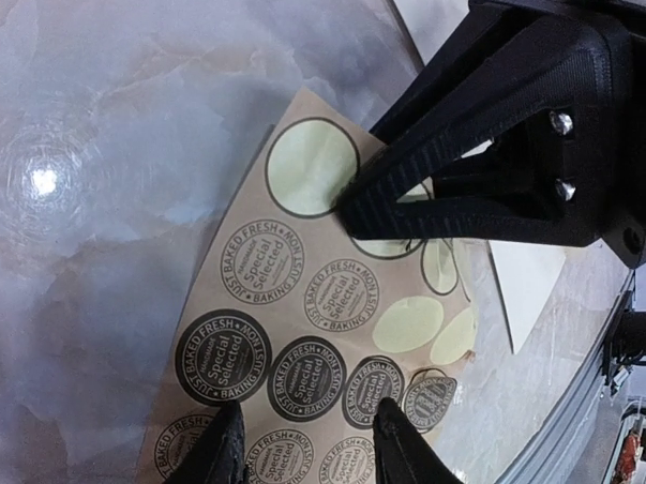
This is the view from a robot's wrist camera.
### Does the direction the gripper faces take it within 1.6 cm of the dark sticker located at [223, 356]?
nope

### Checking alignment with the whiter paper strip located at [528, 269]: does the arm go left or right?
Pretty sure it's right.

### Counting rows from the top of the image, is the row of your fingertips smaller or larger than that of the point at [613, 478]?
The row number is smaller for the fingertips.

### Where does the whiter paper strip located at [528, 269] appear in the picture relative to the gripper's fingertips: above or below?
The whiter paper strip located at [528, 269] appears above the gripper's fingertips in the picture.

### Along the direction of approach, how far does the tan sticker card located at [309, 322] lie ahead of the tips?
Around 2.3 cm forward.

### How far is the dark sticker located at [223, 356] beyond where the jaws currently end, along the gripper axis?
It's 0.8 cm.

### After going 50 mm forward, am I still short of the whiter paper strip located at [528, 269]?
yep

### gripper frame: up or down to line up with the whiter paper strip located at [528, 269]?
Move down.

